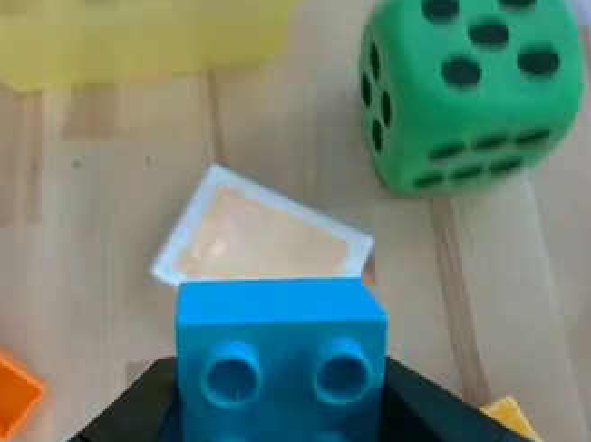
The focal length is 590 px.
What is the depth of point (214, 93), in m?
0.336
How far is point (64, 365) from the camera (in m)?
0.301
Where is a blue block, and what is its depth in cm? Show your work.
Location: (280, 337)
Edge pixels: (179, 391), (381, 386)
Size in pixels = √((381 − 179)² + (391 − 386)²) = 202 px
True size ≈ 3.1 cm
Distance from the camera = focal length × true size / size in pixels = 590 × 3.1 / 202 = 9.1 cm
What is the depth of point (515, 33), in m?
0.244
